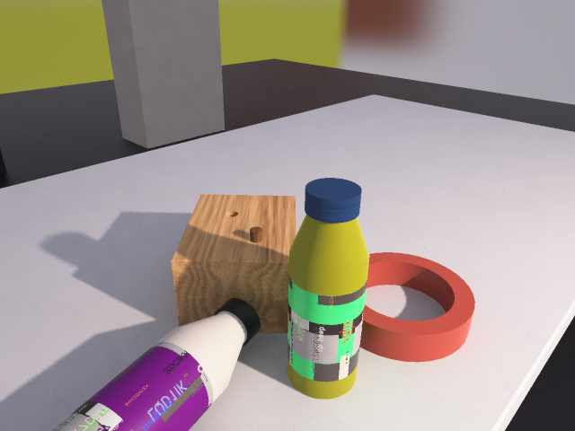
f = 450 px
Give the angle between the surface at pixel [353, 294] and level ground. 89°
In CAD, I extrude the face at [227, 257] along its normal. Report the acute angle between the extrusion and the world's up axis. 2°
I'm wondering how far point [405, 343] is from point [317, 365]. 7 centimetres
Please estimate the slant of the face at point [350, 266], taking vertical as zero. 21°
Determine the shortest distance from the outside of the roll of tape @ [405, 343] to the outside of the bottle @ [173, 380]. 6 centimetres
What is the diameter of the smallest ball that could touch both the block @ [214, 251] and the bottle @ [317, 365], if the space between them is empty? 2 centimetres
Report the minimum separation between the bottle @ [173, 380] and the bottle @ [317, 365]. 2 centimetres
